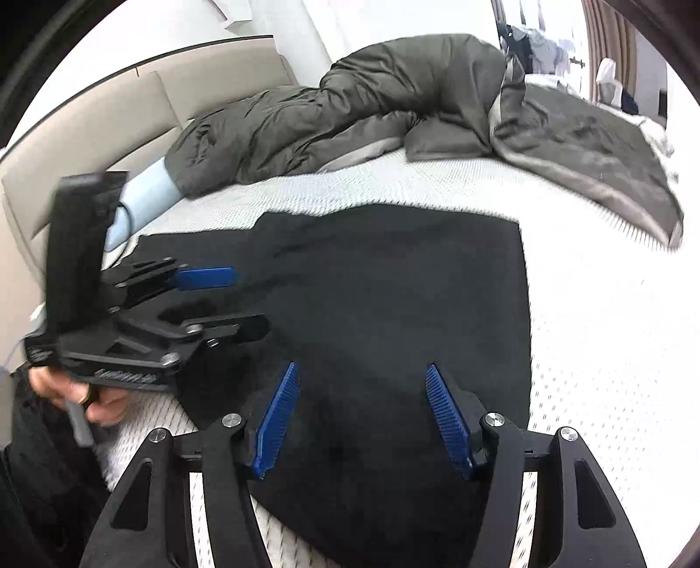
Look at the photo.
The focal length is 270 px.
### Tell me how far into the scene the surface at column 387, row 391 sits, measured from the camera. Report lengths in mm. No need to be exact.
157mm

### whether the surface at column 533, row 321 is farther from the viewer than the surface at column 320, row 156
no

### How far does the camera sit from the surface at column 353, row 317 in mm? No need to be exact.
199mm

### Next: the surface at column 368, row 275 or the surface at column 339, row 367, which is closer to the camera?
the surface at column 339, row 367

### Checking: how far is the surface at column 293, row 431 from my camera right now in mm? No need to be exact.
151mm

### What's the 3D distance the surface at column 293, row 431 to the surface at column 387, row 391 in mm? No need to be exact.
65mm

